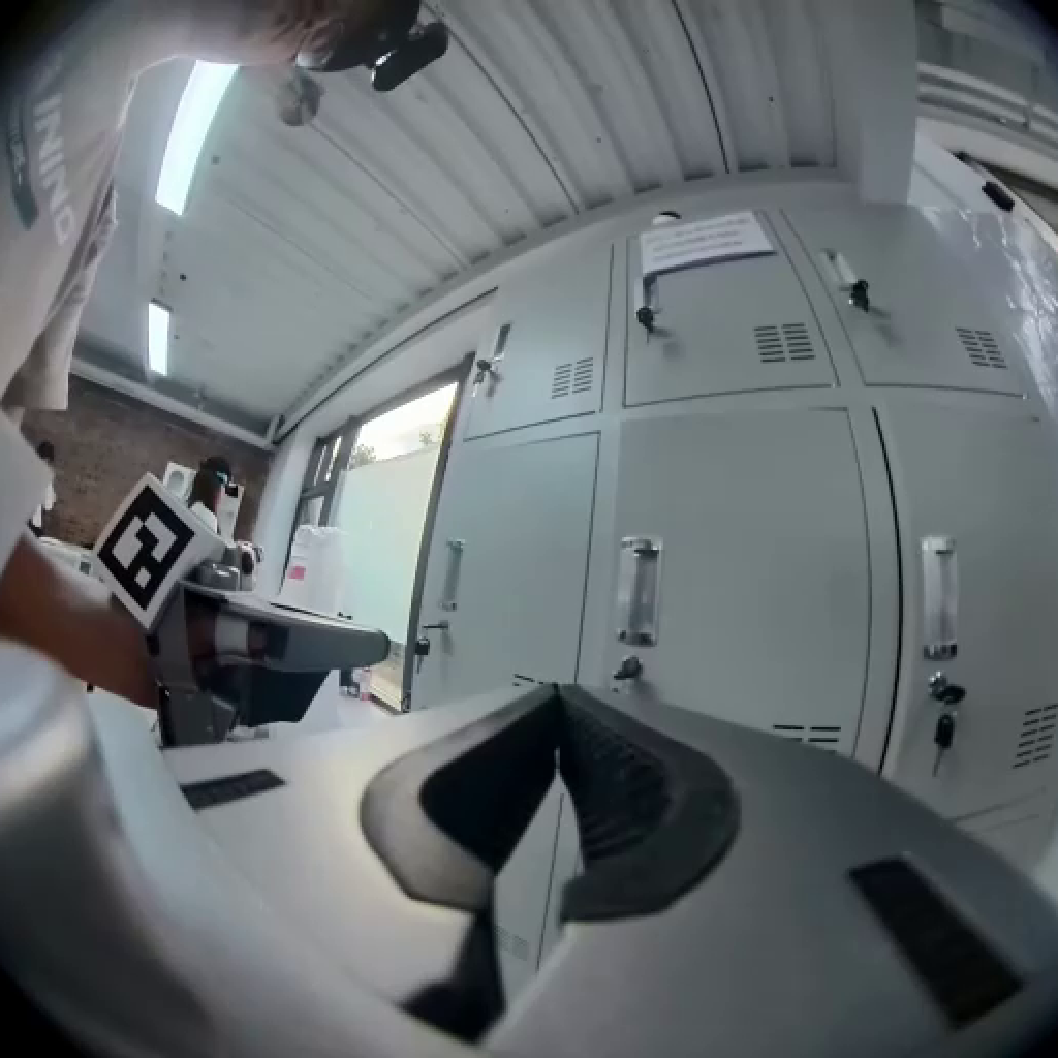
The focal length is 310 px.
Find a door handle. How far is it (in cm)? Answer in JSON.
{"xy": [639, 592], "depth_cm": 31.6}
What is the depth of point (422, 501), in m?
1.797
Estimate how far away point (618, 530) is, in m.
0.346
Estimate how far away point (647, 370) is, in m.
0.382
